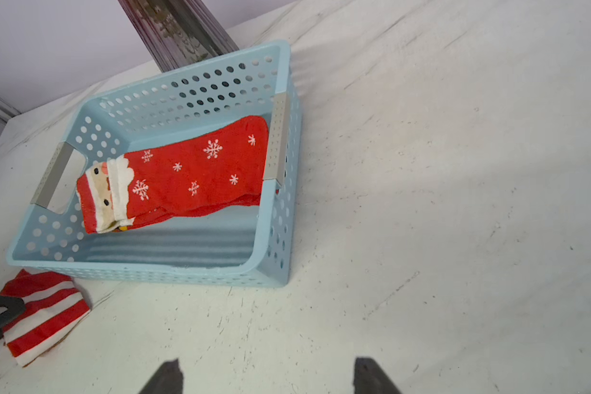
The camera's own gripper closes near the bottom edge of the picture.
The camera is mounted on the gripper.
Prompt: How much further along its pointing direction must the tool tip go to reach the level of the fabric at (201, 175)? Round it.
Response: approximately 25 centimetres

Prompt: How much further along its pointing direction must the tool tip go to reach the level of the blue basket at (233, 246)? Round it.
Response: approximately 20 centimetres

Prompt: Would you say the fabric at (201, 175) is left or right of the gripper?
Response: left

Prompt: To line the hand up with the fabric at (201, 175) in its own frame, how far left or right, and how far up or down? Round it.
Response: left: 7 centimetres / down: 5 centimetres

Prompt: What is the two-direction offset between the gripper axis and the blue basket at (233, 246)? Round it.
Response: left: 3 centimetres / down: 10 centimetres

